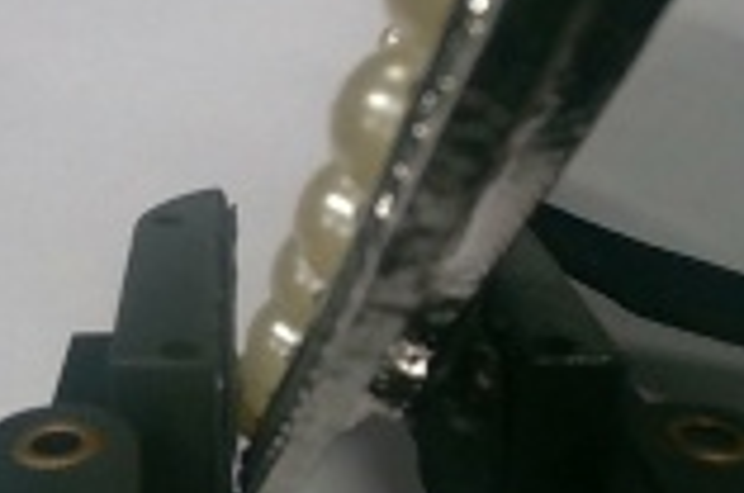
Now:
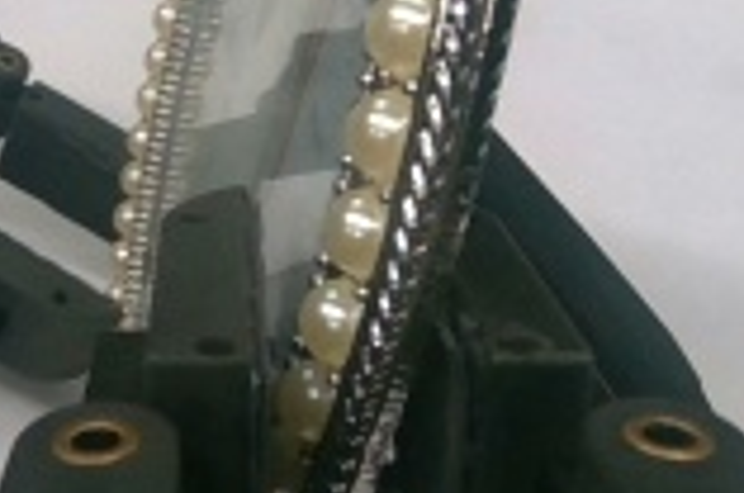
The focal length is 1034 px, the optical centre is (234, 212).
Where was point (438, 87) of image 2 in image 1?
moved
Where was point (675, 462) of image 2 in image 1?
on the gripper
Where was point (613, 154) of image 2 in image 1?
out of view
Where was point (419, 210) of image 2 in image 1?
moved
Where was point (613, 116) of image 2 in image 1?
out of view
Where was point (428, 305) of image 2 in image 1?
on the gripper
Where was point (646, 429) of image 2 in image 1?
on the gripper
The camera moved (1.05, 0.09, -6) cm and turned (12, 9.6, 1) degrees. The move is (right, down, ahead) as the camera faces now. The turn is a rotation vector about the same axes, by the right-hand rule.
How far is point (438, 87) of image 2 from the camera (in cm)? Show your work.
Match in image 1: it moved, so can't triangulate
Estimated depth ≈ 7.6 cm
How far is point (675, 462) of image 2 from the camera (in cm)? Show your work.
Match in image 1: it moves with the camera, so can't triangulate
Estimated depth ≈ 6.6 cm
